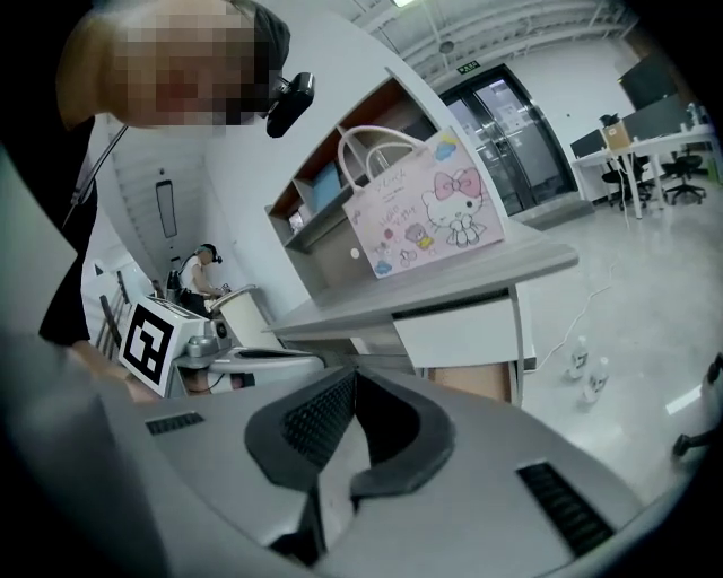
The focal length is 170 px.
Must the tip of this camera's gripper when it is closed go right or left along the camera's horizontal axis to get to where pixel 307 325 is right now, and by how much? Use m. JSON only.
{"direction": "left", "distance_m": 0.140}

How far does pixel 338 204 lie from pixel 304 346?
68.7 centimetres

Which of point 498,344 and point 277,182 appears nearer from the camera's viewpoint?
point 498,344

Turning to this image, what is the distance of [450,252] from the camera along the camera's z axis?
1.160 ft

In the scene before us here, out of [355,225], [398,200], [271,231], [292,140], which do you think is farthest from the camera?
[271,231]

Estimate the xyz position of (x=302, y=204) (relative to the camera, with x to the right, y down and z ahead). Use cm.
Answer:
(-32.3, -44.1, 84.1)

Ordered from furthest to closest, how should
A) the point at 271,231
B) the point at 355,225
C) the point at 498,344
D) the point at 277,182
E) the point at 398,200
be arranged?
the point at 271,231 > the point at 277,182 > the point at 355,225 > the point at 398,200 > the point at 498,344

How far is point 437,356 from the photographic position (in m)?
0.293

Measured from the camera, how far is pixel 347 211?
1.554ft

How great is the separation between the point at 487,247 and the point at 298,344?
832 millimetres

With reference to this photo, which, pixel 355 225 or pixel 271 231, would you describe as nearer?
pixel 355 225

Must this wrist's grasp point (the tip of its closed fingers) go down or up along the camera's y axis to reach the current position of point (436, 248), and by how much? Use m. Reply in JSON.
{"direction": "up", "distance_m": 0.140}

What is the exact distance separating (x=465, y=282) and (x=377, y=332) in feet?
0.714

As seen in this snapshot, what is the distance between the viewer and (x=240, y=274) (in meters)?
1.729

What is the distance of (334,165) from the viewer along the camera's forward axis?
0.646m

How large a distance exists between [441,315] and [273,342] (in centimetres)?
151.0

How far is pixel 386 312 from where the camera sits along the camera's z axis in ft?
0.934

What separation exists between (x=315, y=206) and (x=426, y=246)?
1.828 ft

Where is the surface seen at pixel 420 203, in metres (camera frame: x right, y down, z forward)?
(0.132, -0.184, 0.346)

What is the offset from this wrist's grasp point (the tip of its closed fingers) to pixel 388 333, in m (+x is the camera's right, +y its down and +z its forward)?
(0.063, 0.048, 0.244)

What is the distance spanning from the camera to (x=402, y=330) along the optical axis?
1.018 feet

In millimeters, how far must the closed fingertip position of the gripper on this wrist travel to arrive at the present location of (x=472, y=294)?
176

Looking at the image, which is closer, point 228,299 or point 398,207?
point 398,207

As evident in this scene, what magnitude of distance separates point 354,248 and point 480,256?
24.25 inches

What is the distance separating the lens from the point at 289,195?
0.782 metres

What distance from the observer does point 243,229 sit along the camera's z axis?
51.66 inches

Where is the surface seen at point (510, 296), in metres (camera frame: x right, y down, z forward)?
(0.205, 0.014, 0.191)
